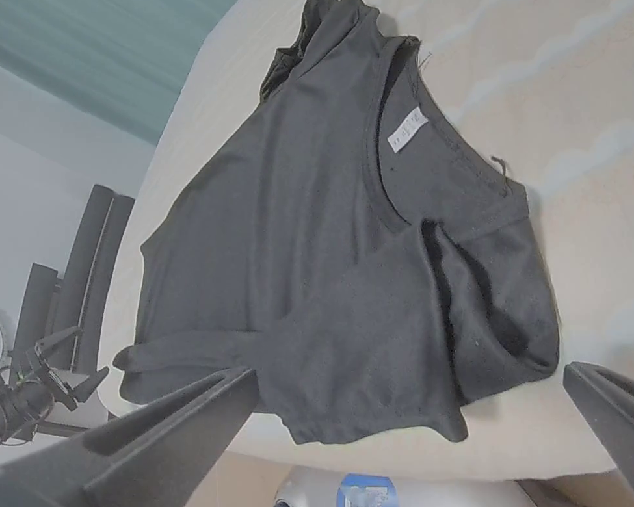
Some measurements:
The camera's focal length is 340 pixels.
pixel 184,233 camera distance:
19.4 inches.
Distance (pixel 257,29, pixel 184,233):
19.0 inches.
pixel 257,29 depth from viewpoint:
25.8 inches.
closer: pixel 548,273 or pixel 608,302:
Pixel 608,302.
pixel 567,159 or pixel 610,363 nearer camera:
Pixel 610,363.
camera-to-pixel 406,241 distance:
6.7 inches.
